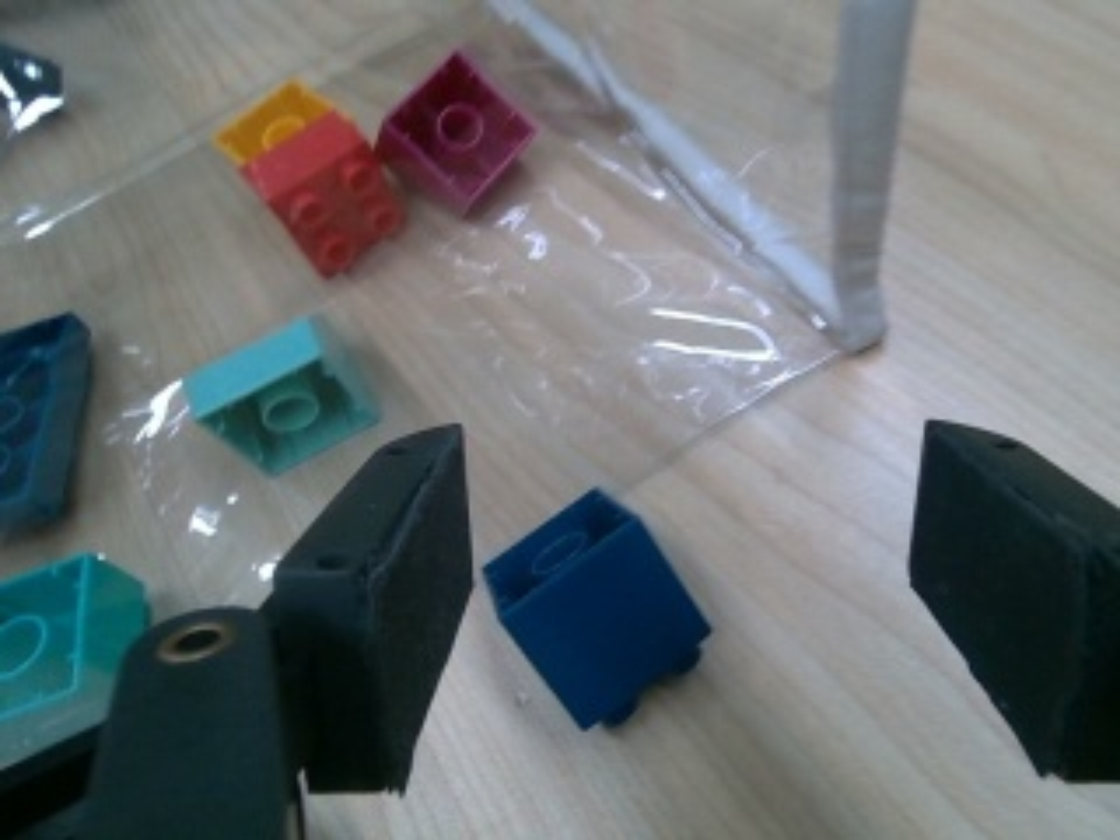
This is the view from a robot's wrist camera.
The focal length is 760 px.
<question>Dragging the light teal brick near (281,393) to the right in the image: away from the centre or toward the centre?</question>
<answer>Toward the centre.</answer>
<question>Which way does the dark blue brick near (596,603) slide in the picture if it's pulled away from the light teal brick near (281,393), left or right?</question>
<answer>Right.</answer>
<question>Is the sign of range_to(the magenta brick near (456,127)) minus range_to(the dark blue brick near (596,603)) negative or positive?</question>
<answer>Positive.</answer>
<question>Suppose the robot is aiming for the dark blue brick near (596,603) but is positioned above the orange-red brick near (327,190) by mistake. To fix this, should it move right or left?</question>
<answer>Right.</answer>
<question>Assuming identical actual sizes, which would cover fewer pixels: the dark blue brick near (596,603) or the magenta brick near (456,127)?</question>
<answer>The magenta brick.</answer>
